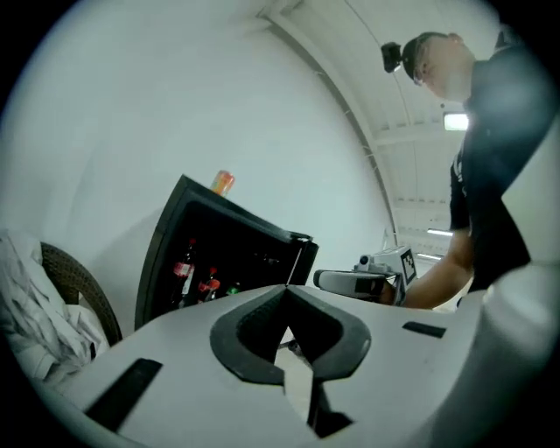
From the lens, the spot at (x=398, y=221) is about 313.6 cm away.
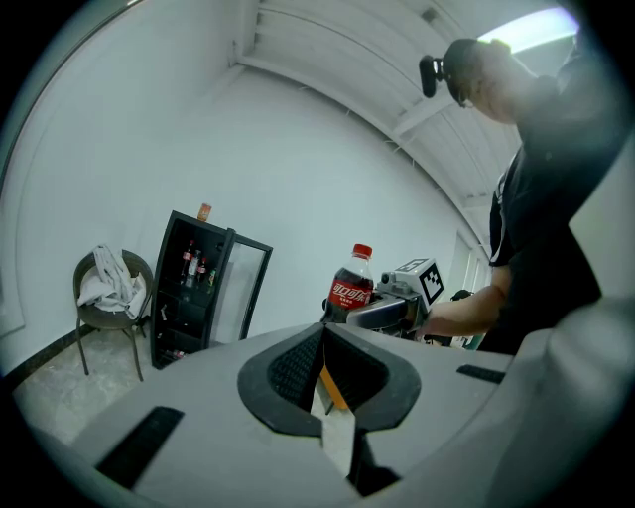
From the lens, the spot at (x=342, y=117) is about 131.6 cm away.
